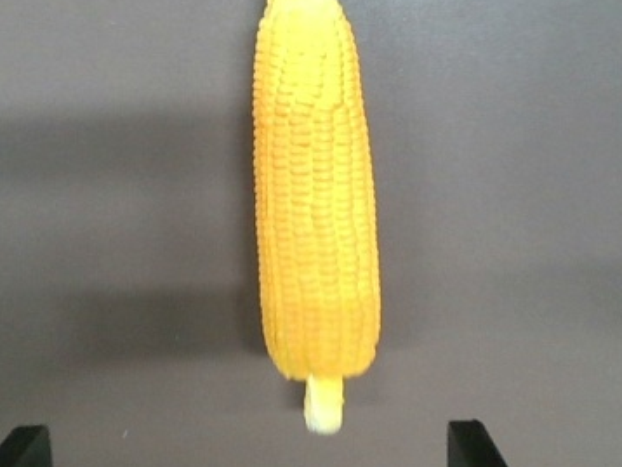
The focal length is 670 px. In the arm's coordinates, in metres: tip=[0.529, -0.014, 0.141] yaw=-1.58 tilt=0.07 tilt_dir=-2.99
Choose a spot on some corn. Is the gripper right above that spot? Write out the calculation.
Corn: at (313, 202)
Going straight down, the gripper lands at: (263, 283)
Offset right in the image ≈ 0.021 m
Offset up in the image ≈ 0.035 m
Image right, in the arm's axes = (cos(yaw), sin(yaw)) = (cos(-1.58), sin(-1.58)) = (-0.009, -1.000)
Image up, in the arm's axes = (-sin(yaw), cos(yaw)) = (1.000, -0.009)
Move = offset right × image right + offset up × image up = 0.021 × (-0.009, -1.000) + 0.035 × (1.000, -0.009) = (0.035, -0.021) m
Goal = tip + move = (0.529, -0.014) + (0.035, -0.021) = (0.564, -0.035) m
Distance to move = √(0.035² + (-0.021)²) = 0.041 m
Lined up (within 0.02 m)? 0.041 ≥ 0.02, so no
